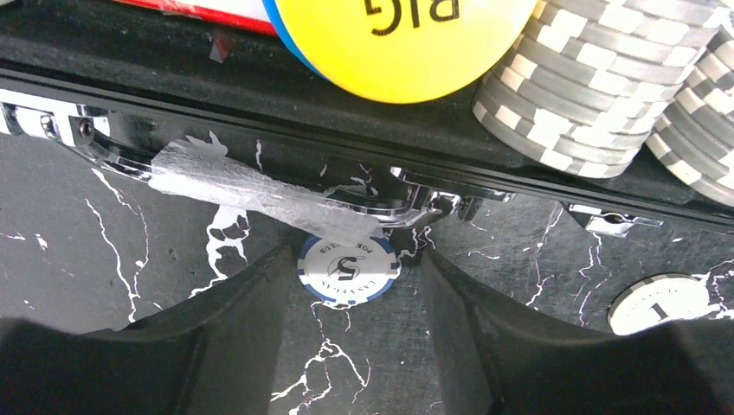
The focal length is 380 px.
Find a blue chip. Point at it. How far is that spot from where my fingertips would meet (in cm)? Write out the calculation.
Where the fingertips would meet: pixel (354, 255), depth ≈ 14.9 cm
Blue chip: pixel (348, 268), depth ≈ 15.0 cm
Forward = object depth - fingertip depth = 15.0 - 14.9 = 0.1 cm
Right of the fingertips ≈ -0.2 cm
Down from the fingertips ≈ 0.5 cm
Straight-line distance = √(forward² + right² + down²) = √(0.1² + (-0.2)² + 0.5²) = 0.5 cm
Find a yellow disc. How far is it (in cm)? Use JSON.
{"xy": [407, 35], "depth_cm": 7.2}
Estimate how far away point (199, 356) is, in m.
0.066
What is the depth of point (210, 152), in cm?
12.3
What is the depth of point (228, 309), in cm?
8.4
